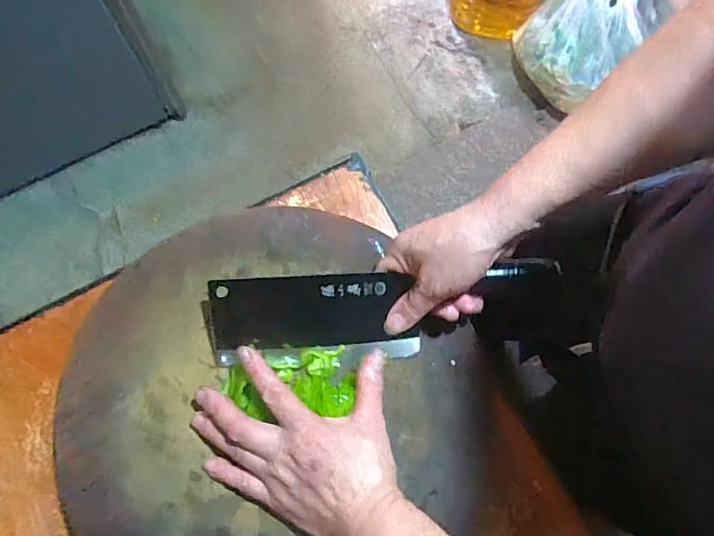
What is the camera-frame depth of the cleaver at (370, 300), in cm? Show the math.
Edges: (208, 294), (556, 272)
True span across the line of sight ≈ 30.6 cm
Span in pixels = √((556 - 208)² + (294 - 272)²) = 349 px
Focal length ≈ 490 px
Distance = focal length · true span / span in pixels = 490 · 30.6 / 349 = 43.0 cm
